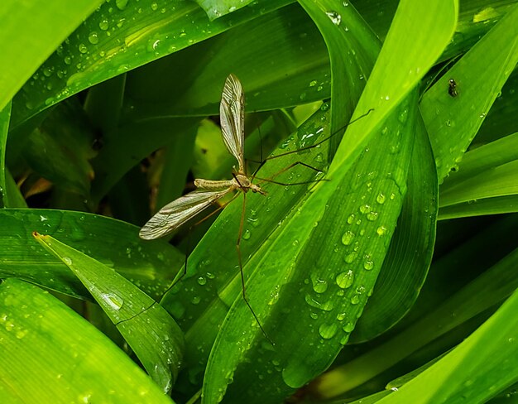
In this photo, of the spot at (x=328, y=255) and the spot at (x=63, y=15), the more distant one is the spot at (x=328, y=255).
The photo places the green leaf at (x=402, y=242) at a depth of 17.5 cm.
The spot at (x=181, y=306) has a depth from the camera of 17.5 cm.
The distance from the green leaf at (x=402, y=242) to the spot at (x=328, y=255) is 2.0 cm.
The photo places the spot at (x=308, y=57) at a depth of 18.6 cm.
